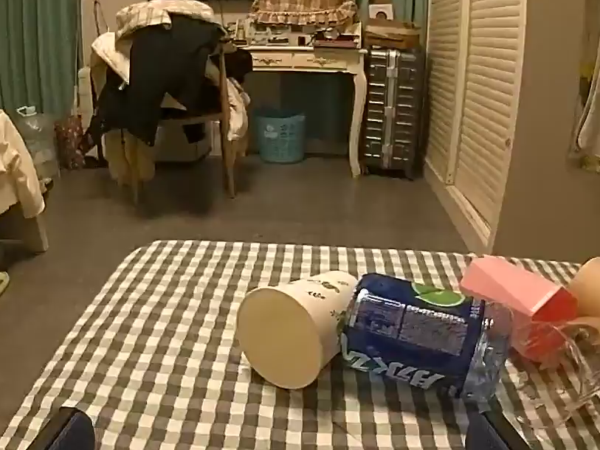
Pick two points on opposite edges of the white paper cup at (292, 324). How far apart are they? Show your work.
Actual span ~ 7.1 cm
Opposite edges: (238, 310), (338, 336)
Apparent span = sqrt((338 - 238)**2 + (336 - 310)**2) = 103 px
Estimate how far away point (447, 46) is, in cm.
194.7
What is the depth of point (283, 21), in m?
2.222
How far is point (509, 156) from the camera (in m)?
1.204
